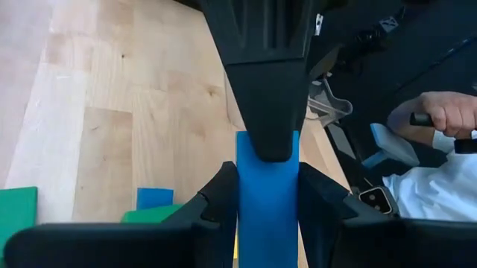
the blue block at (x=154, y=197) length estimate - 3 centimeters
